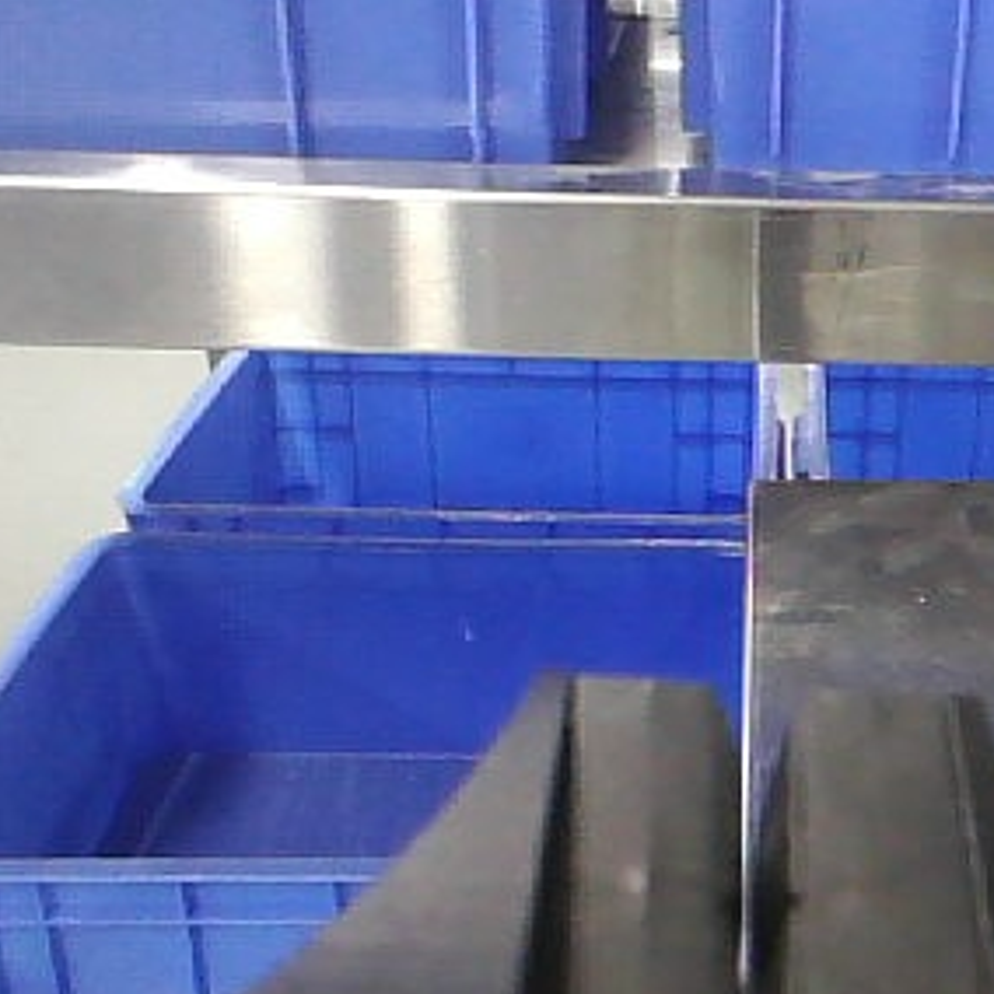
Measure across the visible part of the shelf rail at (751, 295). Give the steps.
True span ≈ 5.7 cm
Endpoints: (750, 359), (754, 198)
Span in the image = √((754 - 750)² + (359 - 198)²) = 161 px
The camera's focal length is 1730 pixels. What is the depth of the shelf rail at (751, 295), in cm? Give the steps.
Depth = focal length × true span / span in the image = 1730 × 5.7 / 161 = 61.2 cm
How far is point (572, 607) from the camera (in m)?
1.122
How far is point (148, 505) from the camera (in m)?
1.130
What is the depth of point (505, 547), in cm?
110.5
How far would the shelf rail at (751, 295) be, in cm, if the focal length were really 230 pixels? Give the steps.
Depth = focal length × true span / span in the image = 230 × 5.7 / 161 = 8.1 cm
